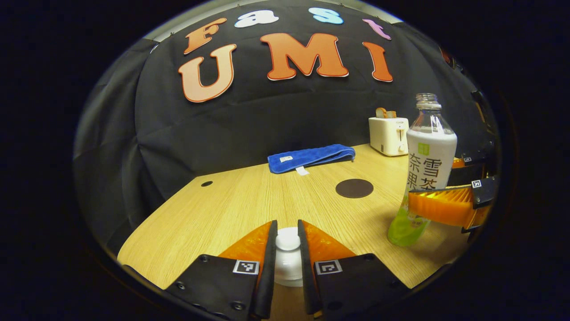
depth reading for the table at (231, 205): 361 millimeters
greater camera distance (point (319, 147), the lid at (287, 255)): Point (319, 147)
d(the lid at (287, 255), the folded blue towel at (311, 157)): 502 millimeters
the dark round coaster at (354, 188) observed depth: 322 millimeters
the folded blue towel at (311, 157) camera range: 570 millimeters
point (327, 203) vs point (308, 128) farther: Point (308, 128)
